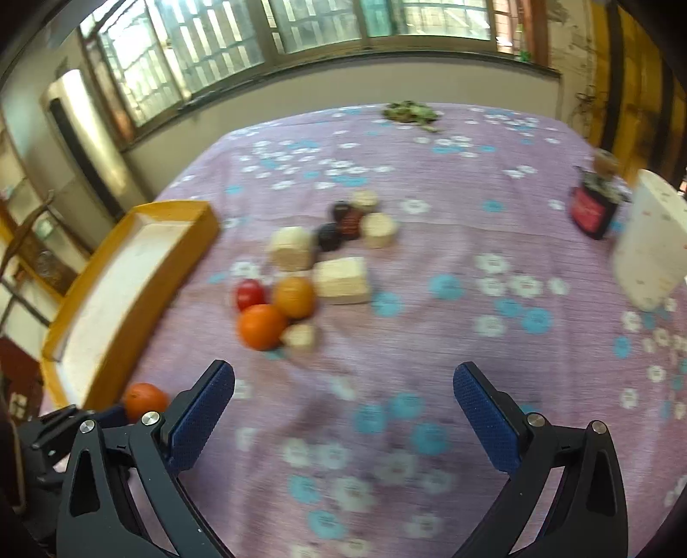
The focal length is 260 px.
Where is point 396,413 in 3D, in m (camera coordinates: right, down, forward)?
(0.033, 0.076, 0.143)

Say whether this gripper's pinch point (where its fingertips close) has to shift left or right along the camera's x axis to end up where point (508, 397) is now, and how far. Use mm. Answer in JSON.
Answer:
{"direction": "right", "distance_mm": 58}

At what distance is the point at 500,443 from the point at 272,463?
13.5 centimetres

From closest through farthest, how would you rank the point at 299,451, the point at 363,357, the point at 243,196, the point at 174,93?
the point at 299,451, the point at 363,357, the point at 243,196, the point at 174,93

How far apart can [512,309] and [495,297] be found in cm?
1.6

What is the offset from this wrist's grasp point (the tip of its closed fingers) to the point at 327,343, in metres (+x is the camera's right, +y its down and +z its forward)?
(-0.011, 0.003, 0.052)

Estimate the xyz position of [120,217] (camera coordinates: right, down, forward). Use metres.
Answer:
(-1.551, -0.485, 1.323)

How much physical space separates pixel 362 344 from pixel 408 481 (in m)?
0.10

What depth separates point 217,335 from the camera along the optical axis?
205 mm

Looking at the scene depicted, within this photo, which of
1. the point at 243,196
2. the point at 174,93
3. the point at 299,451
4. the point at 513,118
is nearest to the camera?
the point at 299,451

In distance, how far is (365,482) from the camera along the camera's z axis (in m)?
0.12

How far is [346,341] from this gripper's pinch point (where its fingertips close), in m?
0.05

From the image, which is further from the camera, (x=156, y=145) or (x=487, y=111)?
(x=156, y=145)

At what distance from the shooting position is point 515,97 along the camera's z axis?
75.6 centimetres

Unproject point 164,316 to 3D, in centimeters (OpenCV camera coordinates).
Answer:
(-18.7, 3.2, 23.3)

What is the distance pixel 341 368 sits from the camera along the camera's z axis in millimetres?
168

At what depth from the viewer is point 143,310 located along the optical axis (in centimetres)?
21.0

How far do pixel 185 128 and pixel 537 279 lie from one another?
1.78 meters

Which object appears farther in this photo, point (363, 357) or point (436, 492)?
point (363, 357)

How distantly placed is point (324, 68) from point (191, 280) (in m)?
1.17

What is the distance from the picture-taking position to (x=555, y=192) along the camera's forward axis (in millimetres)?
231

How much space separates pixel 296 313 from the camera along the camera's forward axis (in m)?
0.18

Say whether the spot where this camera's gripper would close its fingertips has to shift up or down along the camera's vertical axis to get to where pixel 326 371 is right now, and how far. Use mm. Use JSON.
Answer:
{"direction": "down", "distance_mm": 19}

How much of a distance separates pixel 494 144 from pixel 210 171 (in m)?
0.52

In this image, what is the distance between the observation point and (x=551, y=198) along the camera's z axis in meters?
0.23

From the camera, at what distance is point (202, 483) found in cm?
12.8
